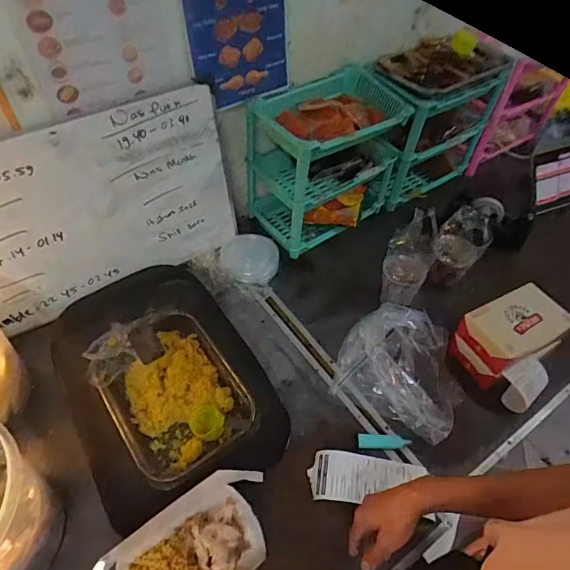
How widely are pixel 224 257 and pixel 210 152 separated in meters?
0.254

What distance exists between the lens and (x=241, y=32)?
80.8 centimetres

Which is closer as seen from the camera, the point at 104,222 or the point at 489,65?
the point at 104,222

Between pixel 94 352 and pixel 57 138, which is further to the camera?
pixel 94 352

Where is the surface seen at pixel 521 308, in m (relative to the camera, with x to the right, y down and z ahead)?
(0.447, 0.044, 0.834)

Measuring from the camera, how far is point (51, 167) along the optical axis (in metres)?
0.744

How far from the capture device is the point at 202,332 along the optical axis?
0.876 m

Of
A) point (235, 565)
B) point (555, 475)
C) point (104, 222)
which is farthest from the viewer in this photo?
point (104, 222)

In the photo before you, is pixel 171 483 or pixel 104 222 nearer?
pixel 171 483

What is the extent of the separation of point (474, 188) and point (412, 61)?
0.484 meters

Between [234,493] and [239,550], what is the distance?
0.080 m

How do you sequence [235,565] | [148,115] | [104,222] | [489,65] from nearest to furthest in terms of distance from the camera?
[235,565] < [148,115] < [104,222] < [489,65]

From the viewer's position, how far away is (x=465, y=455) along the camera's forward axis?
30.30 inches

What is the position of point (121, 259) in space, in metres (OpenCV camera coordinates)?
(-0.344, -0.054, 0.928)

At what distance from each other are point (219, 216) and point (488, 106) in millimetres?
742

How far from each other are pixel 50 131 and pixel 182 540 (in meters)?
0.667

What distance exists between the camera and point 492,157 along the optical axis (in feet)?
4.320

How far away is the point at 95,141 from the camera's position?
757 mm

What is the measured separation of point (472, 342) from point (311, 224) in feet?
1.534

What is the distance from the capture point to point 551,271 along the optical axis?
134.1cm

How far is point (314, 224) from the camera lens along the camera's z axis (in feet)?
3.615

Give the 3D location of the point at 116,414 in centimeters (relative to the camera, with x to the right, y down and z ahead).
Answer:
(-29.1, 22.4, 76.6)

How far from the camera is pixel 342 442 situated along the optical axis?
78.2 cm
